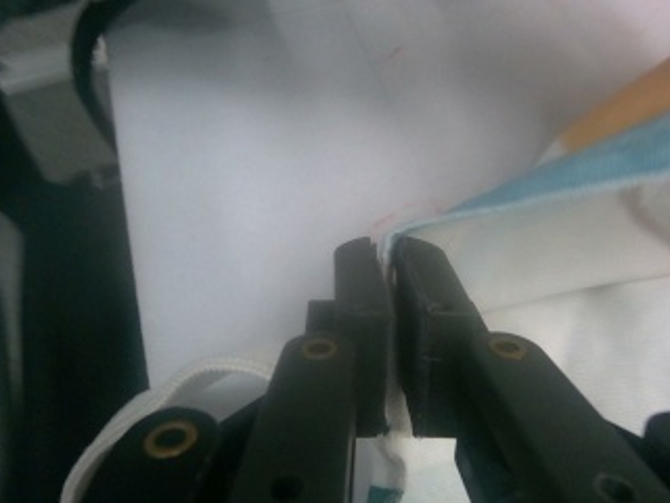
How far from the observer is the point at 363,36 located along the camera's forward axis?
0.645 ft

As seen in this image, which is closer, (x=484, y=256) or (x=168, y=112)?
(x=484, y=256)

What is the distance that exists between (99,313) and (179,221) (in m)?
0.11

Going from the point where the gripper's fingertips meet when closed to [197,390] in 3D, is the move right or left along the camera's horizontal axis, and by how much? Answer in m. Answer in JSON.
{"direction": "left", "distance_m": 0.052}

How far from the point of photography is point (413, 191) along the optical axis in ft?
0.54

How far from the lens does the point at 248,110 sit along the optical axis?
183 millimetres

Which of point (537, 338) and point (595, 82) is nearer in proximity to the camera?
point (537, 338)

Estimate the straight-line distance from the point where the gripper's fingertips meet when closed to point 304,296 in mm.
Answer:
44

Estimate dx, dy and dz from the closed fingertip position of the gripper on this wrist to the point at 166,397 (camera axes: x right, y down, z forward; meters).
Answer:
(-0.057, 0.033, 0.012)

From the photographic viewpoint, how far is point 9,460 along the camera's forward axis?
0.19 meters

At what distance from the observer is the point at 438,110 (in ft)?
0.59

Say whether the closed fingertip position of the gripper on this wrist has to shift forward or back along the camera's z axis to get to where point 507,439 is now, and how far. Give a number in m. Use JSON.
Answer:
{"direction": "back", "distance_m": 0.056}

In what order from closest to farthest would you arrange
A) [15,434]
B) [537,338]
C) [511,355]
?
[511,355] → [537,338] → [15,434]

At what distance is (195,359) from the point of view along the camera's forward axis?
136mm

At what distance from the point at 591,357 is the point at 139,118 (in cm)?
18.5

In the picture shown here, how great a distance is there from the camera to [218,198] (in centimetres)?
16.7

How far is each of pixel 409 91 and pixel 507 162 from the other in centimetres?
4.9

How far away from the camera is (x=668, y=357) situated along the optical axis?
138mm

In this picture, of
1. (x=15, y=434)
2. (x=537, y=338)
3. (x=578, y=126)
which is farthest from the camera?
(x=15, y=434)

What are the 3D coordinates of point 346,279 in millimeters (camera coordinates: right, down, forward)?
(2, 6, 90)

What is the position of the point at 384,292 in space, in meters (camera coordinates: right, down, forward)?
(0.009, 0.008, 0.085)

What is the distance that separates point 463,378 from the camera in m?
0.07

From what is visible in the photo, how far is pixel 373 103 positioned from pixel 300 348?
0.13 meters

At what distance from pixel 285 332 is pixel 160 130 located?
97mm

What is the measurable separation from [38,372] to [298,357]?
7.96 inches

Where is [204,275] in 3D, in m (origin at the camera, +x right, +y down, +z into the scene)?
(-0.044, 0.008, 0.155)
